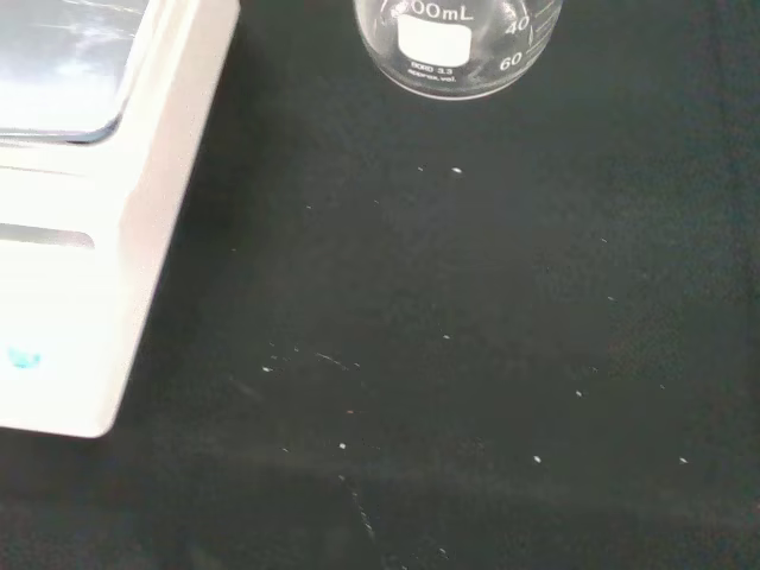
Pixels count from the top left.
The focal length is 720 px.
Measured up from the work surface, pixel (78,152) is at 58 mm.
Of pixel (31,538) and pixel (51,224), pixel (51,224) is higher.
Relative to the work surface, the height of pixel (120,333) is 31 mm.
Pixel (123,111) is 77 mm above the work surface.
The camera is 283 mm above the work surface.
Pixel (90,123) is 75 mm above the work surface.
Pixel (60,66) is 73 mm above the work surface.
